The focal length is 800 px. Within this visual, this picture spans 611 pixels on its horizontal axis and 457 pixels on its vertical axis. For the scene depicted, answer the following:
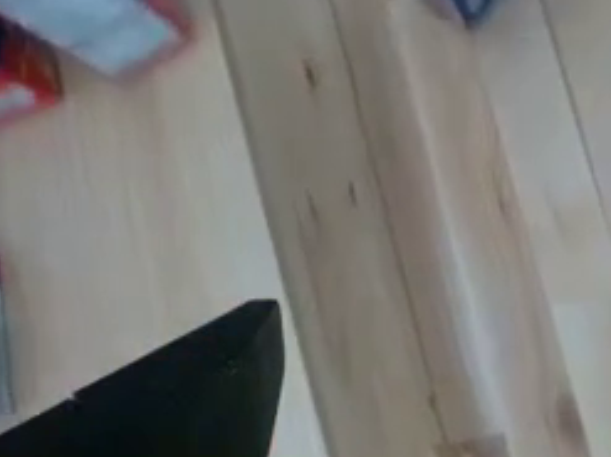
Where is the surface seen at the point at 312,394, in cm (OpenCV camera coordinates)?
(0.4, 6.6, 32.6)

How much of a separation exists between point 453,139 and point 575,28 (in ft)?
0.317

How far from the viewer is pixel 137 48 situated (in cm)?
34.3

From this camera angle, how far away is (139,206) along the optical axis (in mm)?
361

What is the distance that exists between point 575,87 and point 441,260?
0.127 metres

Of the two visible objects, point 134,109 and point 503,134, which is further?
point 503,134

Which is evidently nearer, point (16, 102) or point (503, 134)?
point (16, 102)

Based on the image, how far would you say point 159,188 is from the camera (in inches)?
14.11

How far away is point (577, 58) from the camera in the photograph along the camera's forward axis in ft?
1.456

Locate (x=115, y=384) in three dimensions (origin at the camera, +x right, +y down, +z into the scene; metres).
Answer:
(-0.018, 0.015, 0.085)

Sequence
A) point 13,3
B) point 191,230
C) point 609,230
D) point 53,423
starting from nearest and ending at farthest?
point 53,423 → point 13,3 → point 191,230 → point 609,230

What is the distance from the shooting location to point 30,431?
0.076m

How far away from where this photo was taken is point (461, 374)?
1.477 ft

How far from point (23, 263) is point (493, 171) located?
0.248 meters

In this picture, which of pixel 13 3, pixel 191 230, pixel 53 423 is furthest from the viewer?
pixel 191 230

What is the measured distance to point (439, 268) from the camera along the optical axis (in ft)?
1.511

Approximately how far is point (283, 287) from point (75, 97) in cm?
13.2

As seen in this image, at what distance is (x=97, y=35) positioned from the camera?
0.323m

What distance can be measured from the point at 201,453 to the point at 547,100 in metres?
0.405

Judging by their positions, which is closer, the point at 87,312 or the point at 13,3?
the point at 13,3

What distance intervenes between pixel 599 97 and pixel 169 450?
41.3 centimetres

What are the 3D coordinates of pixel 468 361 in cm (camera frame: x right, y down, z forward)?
(9.3, 7.6, 44.9)

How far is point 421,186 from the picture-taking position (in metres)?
0.469
